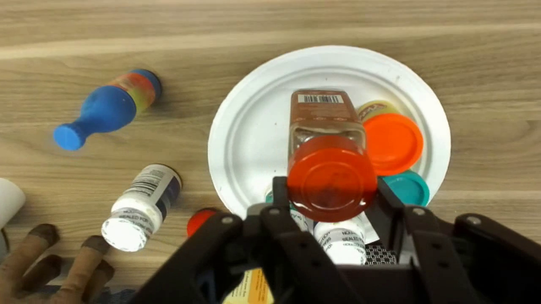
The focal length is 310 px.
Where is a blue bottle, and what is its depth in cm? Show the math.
Location: (123, 98)
Edges: (95, 89), (117, 129)
Size in pixels = √((117 − 95)² + (129 − 89)²) = 46 px
True size ≈ 3.2 cm
Depth = focal length × true size ÷ size in pixels = 310 × 3.2 ÷ 46 = 21.6 cm
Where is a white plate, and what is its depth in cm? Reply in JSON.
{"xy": [350, 69], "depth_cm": 24.9}
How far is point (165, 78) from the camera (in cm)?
28.0
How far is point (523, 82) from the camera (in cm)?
25.4
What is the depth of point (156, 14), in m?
0.253
